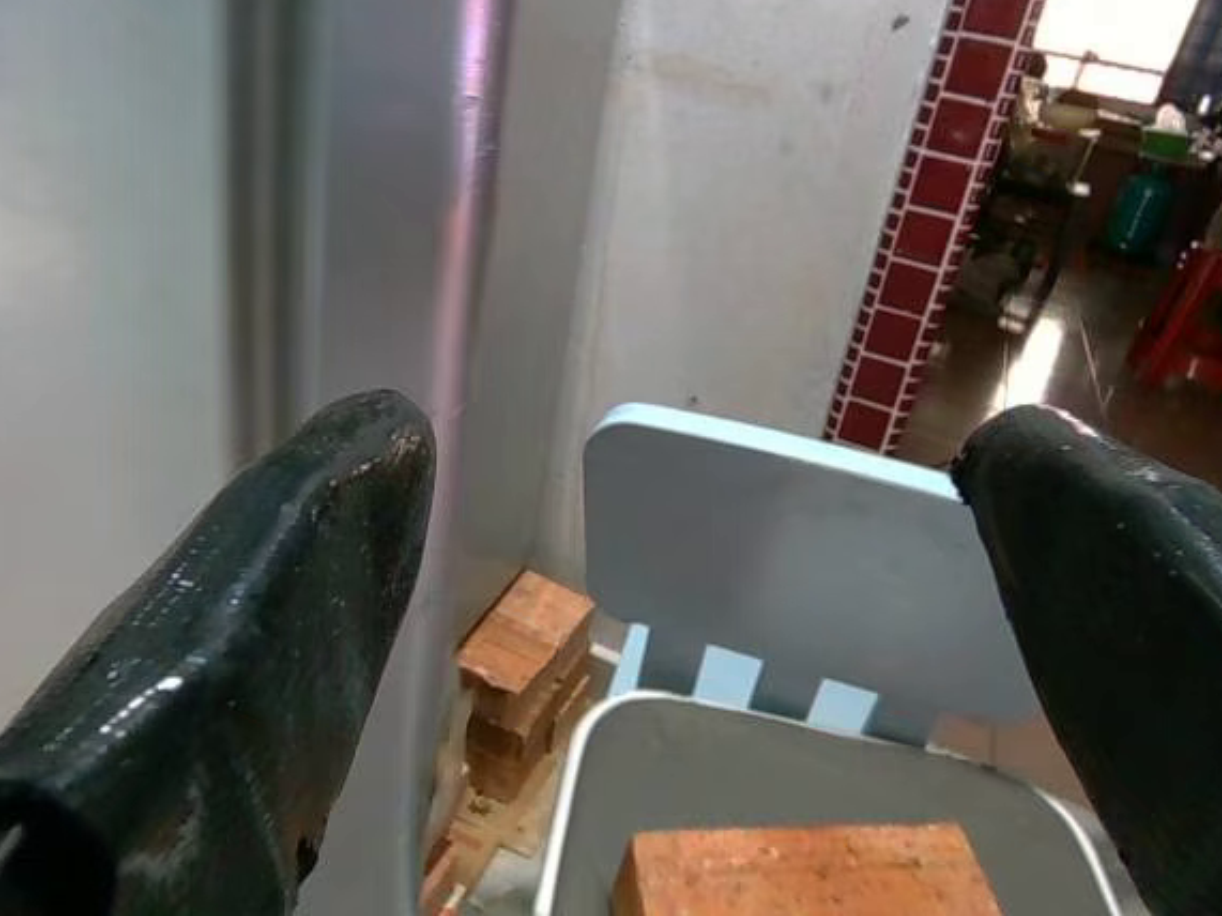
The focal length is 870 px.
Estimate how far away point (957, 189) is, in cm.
82.4
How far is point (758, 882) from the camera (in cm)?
46.5
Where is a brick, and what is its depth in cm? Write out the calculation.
Position in the image: (810, 876)
Edges: (621, 869), (981, 869)
Apparent size = 981 − 621 = 360 px
Physical size ≈ 20.8 cm
Distance = focal length × physical size / apparent size = 870 × 20.8 / 360 = 50.3 cm
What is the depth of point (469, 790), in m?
0.989
